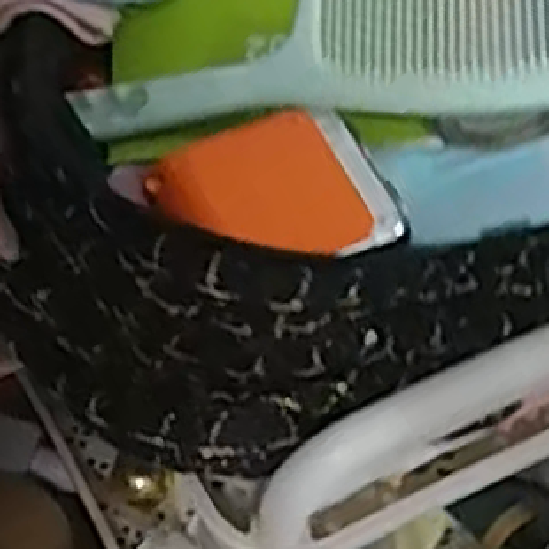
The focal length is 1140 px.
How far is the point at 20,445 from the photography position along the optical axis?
2.166 ft

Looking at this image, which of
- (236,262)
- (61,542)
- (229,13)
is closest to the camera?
(236,262)

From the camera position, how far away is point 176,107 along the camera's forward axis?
0.347 metres

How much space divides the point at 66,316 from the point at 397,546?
296 millimetres

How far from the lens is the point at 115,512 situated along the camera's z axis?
0.614m

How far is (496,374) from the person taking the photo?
0.323 metres

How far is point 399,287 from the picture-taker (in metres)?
0.318

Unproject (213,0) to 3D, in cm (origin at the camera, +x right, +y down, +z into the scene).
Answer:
(-2.0, -9.0, 37.6)

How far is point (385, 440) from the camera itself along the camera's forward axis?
30.9 centimetres

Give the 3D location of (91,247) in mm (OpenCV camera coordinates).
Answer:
(-52, -8, 320)

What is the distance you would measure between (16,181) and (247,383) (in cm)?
9.3

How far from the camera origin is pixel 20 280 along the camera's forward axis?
34.4 cm

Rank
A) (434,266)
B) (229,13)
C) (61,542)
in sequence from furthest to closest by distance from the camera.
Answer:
(61,542)
(229,13)
(434,266)

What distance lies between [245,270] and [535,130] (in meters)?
0.108

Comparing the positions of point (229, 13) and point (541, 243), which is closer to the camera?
point (541, 243)

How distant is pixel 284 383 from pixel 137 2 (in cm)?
12.5

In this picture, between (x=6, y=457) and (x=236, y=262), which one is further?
(x=6, y=457)

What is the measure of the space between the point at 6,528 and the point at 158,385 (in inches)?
13.24

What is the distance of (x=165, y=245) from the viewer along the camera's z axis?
28.7 centimetres

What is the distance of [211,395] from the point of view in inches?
12.67

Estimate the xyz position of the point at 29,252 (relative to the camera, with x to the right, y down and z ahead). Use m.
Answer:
(-0.075, -0.007, 0.341)

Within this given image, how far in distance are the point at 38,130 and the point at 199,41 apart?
8.4 cm

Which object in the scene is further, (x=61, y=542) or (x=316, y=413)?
(x=61, y=542)
